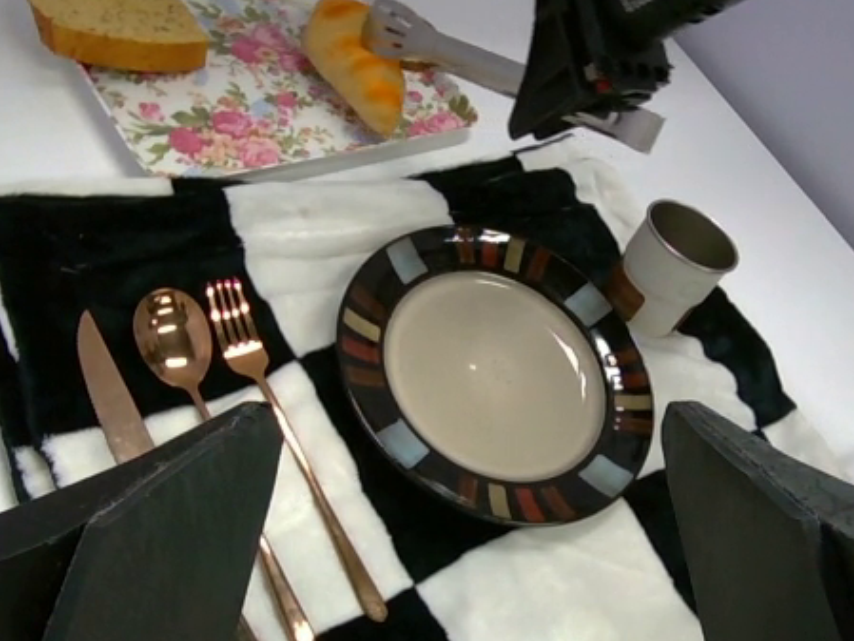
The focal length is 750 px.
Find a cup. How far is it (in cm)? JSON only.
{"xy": [678, 253], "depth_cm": 52.1}
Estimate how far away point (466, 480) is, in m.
0.429
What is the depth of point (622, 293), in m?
0.564
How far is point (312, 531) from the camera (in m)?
0.390
